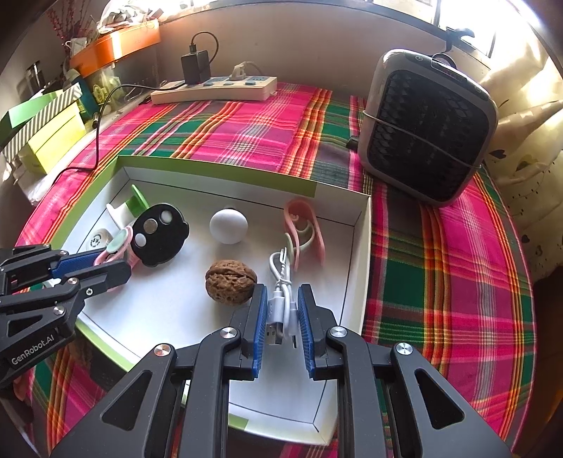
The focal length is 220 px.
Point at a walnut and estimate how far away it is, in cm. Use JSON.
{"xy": [229, 280], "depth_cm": 11.2}
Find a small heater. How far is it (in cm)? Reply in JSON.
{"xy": [429, 126], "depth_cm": 12.2}
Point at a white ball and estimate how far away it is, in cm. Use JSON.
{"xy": [227, 224], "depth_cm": 13.5}
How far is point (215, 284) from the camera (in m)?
0.112
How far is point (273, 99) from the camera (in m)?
0.300
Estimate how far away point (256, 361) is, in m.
0.069
